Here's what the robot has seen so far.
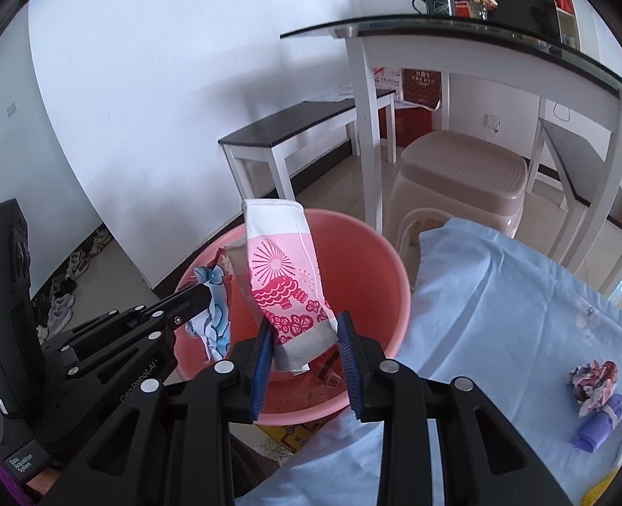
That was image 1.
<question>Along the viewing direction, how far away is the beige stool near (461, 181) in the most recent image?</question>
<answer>379 mm</answer>
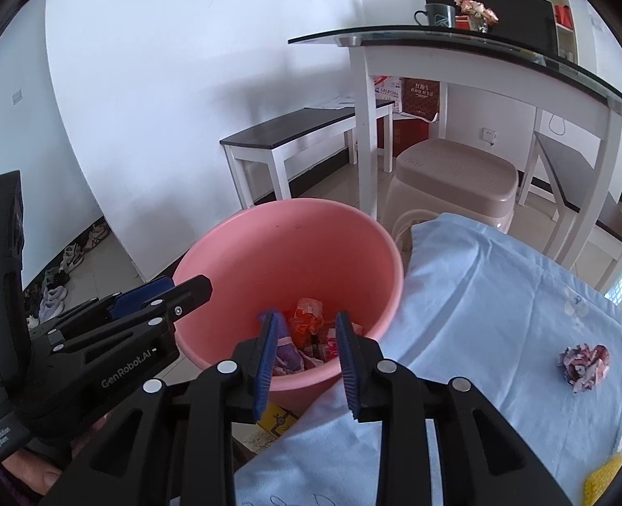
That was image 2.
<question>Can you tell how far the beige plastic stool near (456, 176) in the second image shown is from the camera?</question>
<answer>423 mm</answer>
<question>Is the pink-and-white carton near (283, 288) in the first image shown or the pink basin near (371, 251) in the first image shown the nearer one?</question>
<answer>the pink-and-white carton</answer>
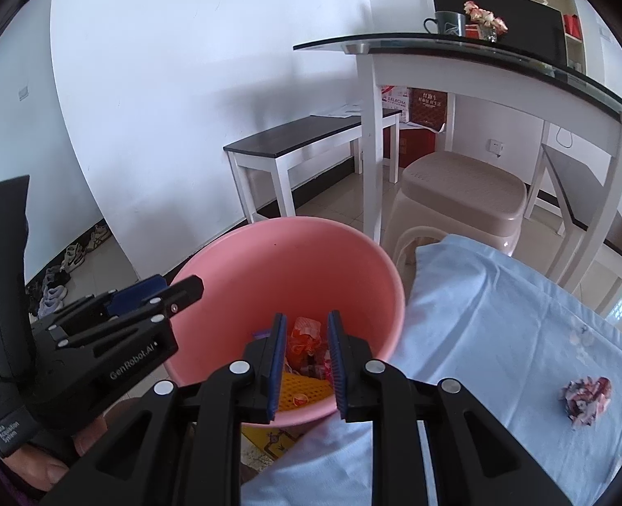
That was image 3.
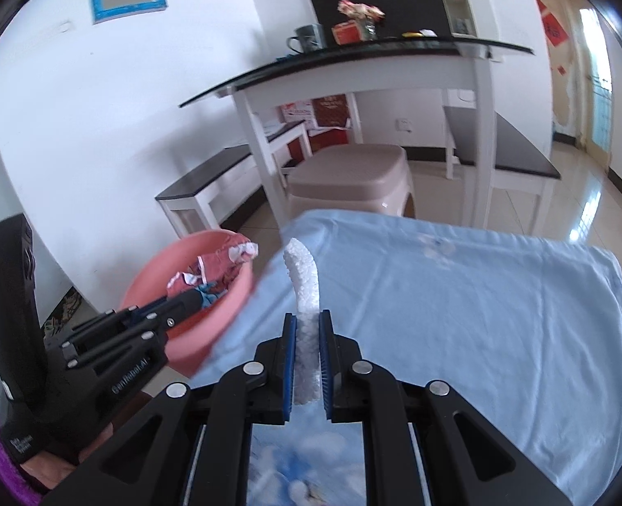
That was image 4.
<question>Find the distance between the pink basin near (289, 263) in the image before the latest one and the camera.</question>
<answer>320 mm</answer>
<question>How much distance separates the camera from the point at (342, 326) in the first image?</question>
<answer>110 mm</answer>
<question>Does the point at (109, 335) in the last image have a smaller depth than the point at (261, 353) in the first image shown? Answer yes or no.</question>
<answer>no</answer>
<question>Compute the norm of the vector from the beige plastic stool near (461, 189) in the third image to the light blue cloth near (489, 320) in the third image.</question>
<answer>313 mm</answer>
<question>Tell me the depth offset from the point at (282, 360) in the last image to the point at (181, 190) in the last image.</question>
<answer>811 mm</answer>
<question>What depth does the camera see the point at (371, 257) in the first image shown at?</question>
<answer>245 mm</answer>
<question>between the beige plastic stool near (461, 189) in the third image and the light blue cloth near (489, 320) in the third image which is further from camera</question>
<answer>the beige plastic stool</answer>
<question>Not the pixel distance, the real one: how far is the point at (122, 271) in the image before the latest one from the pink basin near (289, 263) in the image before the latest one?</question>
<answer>1281 mm</answer>
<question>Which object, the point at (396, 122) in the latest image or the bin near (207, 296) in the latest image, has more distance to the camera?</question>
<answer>the point at (396, 122) in the latest image</answer>
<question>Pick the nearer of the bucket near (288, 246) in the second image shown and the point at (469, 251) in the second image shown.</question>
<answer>the point at (469, 251) in the second image shown</answer>
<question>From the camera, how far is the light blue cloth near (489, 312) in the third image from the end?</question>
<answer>196 mm</answer>
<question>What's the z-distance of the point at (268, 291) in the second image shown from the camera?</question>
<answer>363 mm</answer>
